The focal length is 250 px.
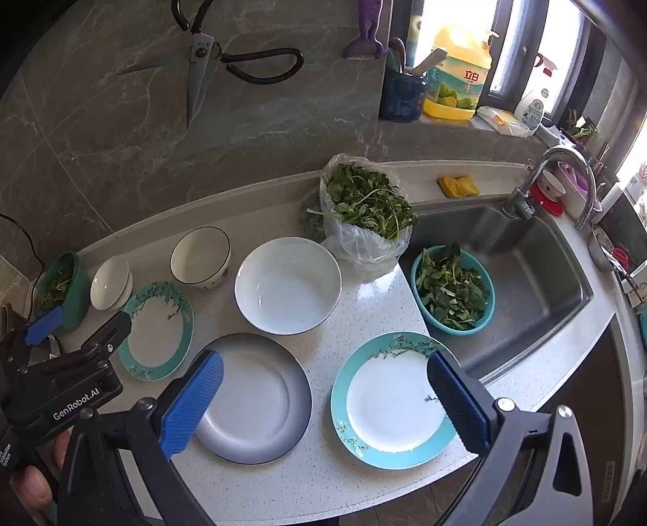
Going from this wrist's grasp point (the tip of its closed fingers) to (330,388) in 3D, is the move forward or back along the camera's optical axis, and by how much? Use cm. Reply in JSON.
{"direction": "forward", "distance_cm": 17.3}

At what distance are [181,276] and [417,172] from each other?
20.43 inches

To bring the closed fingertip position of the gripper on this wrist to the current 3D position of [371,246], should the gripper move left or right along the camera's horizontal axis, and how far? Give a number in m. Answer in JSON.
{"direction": "right", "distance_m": 0.067}

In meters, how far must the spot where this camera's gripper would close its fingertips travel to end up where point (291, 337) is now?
0.217

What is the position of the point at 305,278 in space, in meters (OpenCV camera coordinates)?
(-0.029, 0.001, 0.377)

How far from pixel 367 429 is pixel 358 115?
1.556 feet

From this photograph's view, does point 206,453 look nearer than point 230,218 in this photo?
Yes

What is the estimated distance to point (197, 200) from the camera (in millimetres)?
384

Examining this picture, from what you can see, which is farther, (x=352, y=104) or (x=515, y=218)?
(x=515, y=218)

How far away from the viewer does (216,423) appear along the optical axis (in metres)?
0.265

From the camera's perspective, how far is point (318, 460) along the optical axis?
253 mm

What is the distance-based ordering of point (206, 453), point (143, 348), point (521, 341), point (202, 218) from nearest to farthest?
point (206, 453) → point (143, 348) → point (202, 218) → point (521, 341)

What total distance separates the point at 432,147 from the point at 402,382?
0.475 meters

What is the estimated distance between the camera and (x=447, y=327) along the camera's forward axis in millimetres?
493

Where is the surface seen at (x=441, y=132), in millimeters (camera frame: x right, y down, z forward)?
(253, -314, 423)

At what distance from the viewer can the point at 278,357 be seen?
31.6 cm

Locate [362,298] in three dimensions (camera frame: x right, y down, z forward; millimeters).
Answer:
(57, 31, 367)

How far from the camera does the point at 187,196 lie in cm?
36.8

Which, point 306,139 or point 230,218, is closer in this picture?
point 306,139

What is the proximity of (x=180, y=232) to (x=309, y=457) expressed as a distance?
43.7 centimetres

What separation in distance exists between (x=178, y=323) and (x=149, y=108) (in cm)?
32.4

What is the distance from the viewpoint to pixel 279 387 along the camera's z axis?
301 mm

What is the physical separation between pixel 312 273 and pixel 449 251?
1.399ft

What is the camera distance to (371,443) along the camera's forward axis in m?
0.263

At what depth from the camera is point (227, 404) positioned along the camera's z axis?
28.4 centimetres

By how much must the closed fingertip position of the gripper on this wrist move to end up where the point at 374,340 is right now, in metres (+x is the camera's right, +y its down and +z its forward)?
(0.064, 0.045, 0.184)

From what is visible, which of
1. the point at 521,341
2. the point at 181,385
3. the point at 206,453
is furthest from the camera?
the point at 521,341
